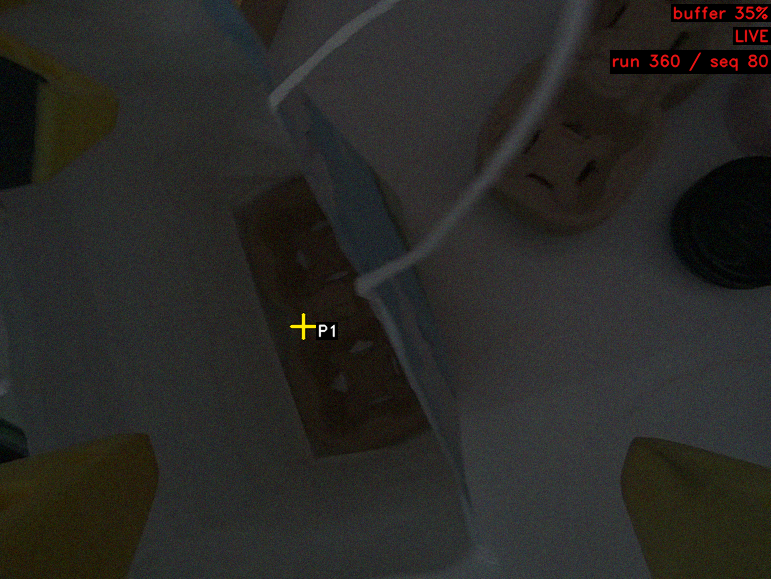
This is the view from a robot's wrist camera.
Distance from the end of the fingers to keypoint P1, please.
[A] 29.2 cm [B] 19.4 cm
[A] 29.2 cm
